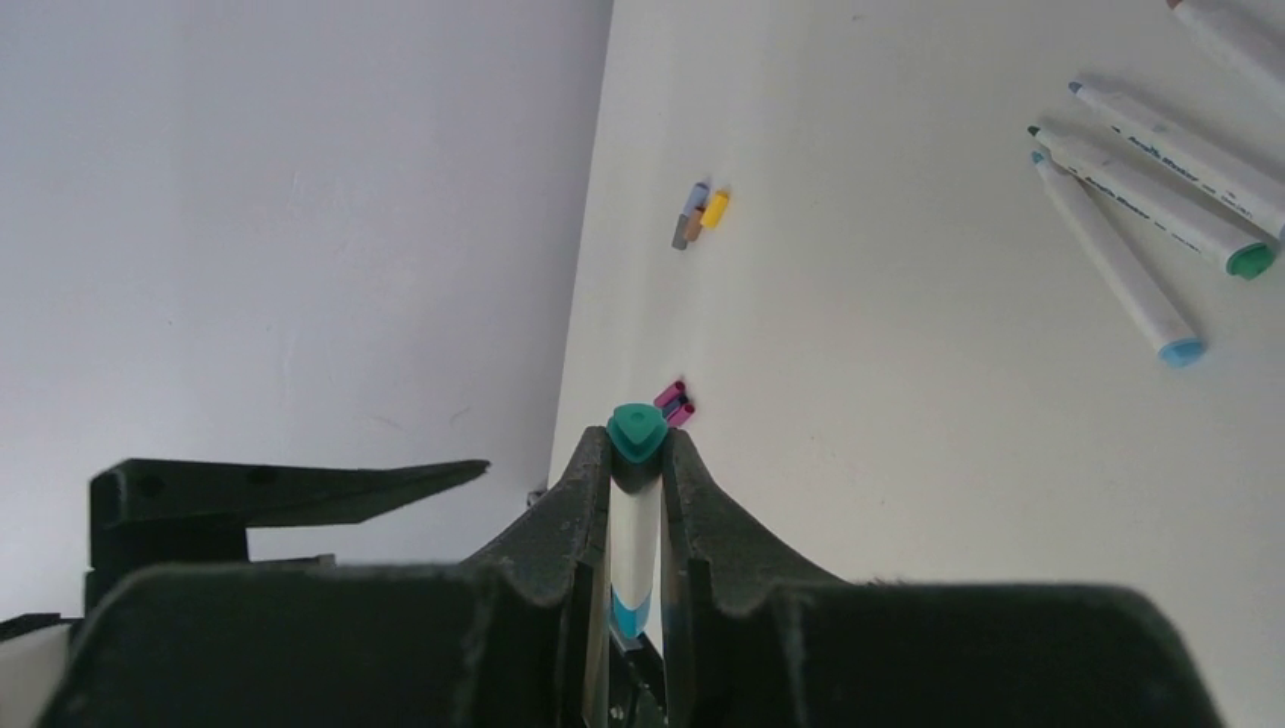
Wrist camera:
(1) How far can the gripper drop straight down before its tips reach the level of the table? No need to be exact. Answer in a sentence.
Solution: The tool tip's height over the table is 0.22 metres.
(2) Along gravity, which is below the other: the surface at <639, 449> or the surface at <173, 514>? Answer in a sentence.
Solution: Of the surface at <639, 449> and the surface at <173, 514>, the surface at <639, 449> is lower.
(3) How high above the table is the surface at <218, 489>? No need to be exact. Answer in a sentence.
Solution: The surface at <218, 489> is 0.32 metres above the table.
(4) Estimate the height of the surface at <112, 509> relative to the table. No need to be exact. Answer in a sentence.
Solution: Relative to the table, the height of the surface at <112, 509> is 0.35 metres.
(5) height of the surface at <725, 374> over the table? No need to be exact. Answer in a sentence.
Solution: Relative to the table, the height of the surface at <725, 374> is 0.00 metres.
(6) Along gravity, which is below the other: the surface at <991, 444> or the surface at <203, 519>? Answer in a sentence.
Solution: Of the surface at <991, 444> and the surface at <203, 519>, the surface at <991, 444> is lower.
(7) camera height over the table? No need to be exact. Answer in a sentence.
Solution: The lens's height over the table is 0.28 metres.
